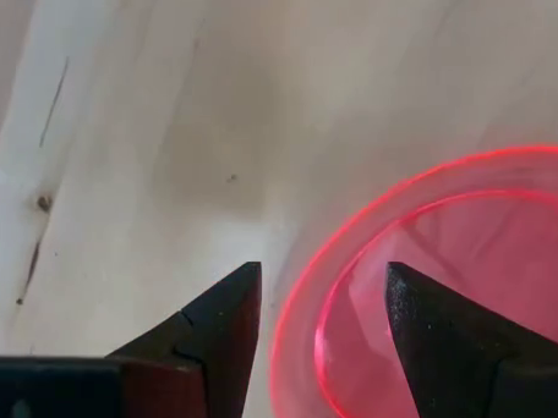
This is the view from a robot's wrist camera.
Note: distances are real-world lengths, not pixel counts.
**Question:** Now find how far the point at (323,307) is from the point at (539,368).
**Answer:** 3.6 in

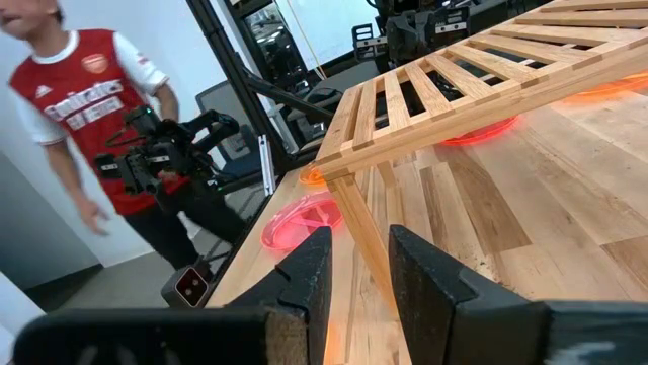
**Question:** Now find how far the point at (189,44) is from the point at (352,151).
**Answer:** 115.2 in

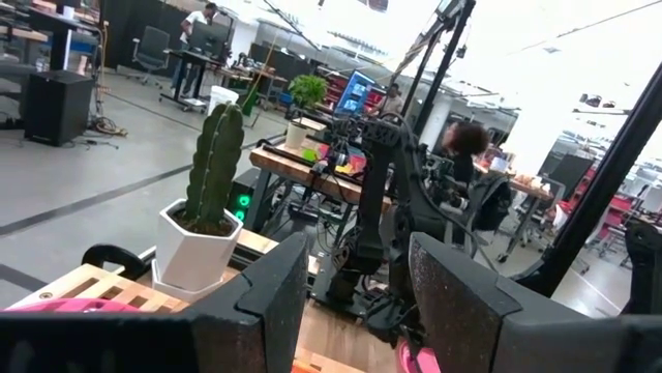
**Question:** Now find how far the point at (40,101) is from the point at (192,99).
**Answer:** 116.5 in

